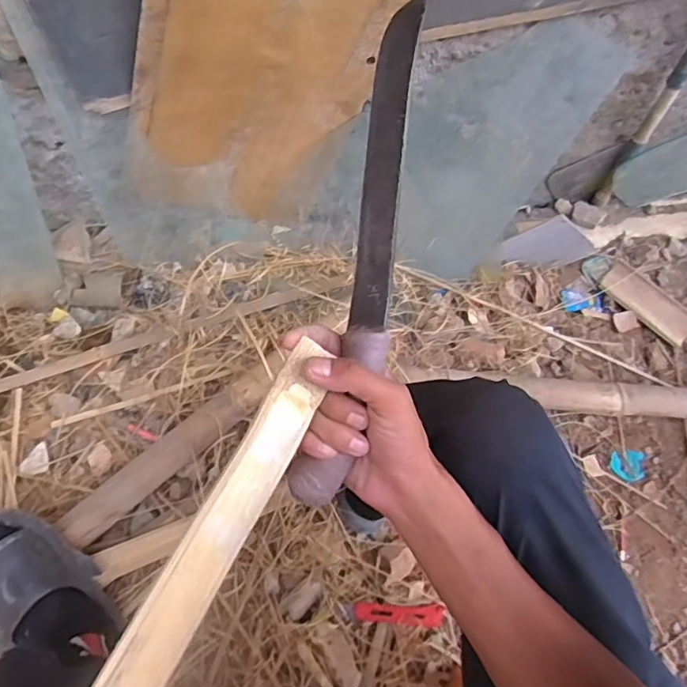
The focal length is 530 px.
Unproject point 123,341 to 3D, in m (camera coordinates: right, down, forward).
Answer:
(-0.414, -0.009, 0.995)

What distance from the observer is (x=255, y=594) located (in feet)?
2.836

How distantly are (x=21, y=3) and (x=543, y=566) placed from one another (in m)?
0.951

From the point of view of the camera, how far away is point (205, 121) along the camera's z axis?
92.5 cm

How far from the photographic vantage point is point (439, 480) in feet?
1.232

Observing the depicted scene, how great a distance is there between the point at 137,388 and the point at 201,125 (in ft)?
1.638

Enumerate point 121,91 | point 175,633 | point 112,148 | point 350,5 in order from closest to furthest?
1. point 175,633
2. point 350,5
3. point 121,91
4. point 112,148

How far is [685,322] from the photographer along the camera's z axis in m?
1.111

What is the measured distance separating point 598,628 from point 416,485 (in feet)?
0.606

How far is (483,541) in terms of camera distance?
38.6 centimetres

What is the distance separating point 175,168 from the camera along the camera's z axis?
0.978 m

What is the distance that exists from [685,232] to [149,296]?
1177mm

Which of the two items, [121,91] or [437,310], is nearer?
[121,91]

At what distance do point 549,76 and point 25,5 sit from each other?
842 mm

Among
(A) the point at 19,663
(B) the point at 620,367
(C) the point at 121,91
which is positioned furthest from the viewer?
(B) the point at 620,367

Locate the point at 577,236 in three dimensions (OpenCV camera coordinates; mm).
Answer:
(480, -223, 1078)

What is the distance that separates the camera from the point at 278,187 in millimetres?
1064

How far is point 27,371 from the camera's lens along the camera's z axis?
986 mm

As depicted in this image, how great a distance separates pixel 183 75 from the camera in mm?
816

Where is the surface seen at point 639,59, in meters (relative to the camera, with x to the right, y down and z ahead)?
(0.513, -0.494, 0.878)

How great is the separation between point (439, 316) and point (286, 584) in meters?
0.563

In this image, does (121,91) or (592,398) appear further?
(592,398)
